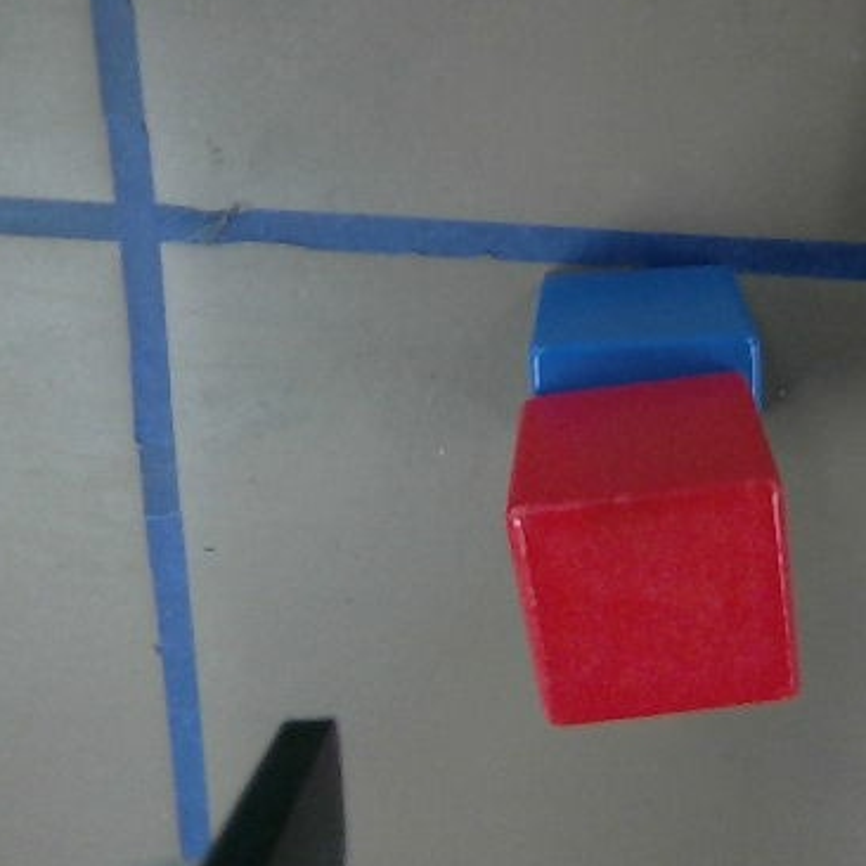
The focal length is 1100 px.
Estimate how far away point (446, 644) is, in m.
0.317
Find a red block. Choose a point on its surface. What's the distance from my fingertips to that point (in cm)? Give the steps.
Where the fingertips would meet: pixel (667, 737), depth ≈ 16.0 cm
Red block: pixel (647, 524), depth ≈ 19.5 cm
Ahead = object depth - fingertip depth = 19.5 - 16.0 = 3.5 cm
Right of the fingertips ≈ -0.1 cm
Down from the fingertips ≈ -2.5 cm
Total distance = √(ahead² + right² + down²) = √(3.5² + (-0.1)² + (-2.5)²) = 4.3 cm
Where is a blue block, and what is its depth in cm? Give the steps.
Location: (632, 327)
Edge pixels: (536, 327), (759, 336)
Apparent span = √((759 - 536)² + (336 - 327)²) = 223 px
True span ≈ 4.8 cm
Depth = focal length · true span / apparent span = 1100 · 4.8 / 223 = 23.7 cm
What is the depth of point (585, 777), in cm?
33.5
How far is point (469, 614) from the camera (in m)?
0.313
